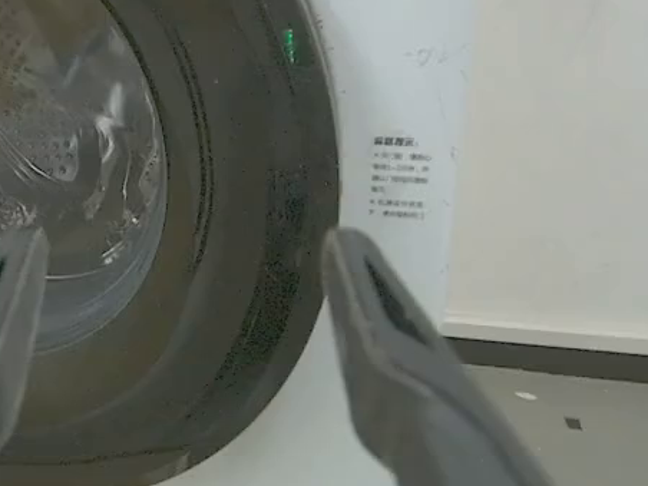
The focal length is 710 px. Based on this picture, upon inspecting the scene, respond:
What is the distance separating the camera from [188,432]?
0.425 meters

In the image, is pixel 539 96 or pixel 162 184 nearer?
pixel 162 184

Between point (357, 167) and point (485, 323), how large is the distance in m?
0.674

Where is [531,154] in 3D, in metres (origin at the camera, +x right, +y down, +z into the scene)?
(0.241, -0.107, 0.910)

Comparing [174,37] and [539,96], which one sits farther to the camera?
[539,96]

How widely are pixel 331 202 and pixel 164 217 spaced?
0.104 metres

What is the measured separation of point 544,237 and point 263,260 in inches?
25.91

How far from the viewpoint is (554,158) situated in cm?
91.1

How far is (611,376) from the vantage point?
1.034 meters

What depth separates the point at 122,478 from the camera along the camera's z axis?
0.447 meters

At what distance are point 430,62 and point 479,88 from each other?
540mm

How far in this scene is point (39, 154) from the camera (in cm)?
44.0

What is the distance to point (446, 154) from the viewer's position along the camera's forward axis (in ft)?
1.246

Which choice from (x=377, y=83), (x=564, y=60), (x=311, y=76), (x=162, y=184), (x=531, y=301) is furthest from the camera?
(x=531, y=301)

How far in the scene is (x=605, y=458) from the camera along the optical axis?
35.76 inches

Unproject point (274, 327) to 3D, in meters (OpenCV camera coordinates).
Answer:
(-0.028, 0.045, 0.382)

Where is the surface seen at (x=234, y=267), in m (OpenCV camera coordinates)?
(-0.049, 0.014, 0.380)

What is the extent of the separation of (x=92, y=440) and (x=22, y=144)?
20.1 centimetres

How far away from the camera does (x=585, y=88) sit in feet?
2.862

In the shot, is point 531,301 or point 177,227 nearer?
point 177,227

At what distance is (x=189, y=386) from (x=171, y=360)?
19 millimetres

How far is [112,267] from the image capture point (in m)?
0.453

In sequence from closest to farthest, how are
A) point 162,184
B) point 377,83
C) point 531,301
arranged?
point 377,83, point 162,184, point 531,301
